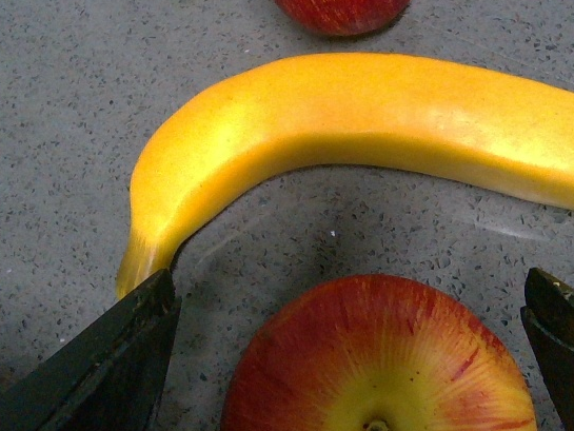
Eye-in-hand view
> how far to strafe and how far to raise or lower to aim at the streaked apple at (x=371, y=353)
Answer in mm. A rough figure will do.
right by 5 mm / down by 3 mm
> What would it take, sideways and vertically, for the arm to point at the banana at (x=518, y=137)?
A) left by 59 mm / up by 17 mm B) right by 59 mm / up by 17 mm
B)
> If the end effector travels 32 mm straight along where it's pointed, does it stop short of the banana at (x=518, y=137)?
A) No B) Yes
B)
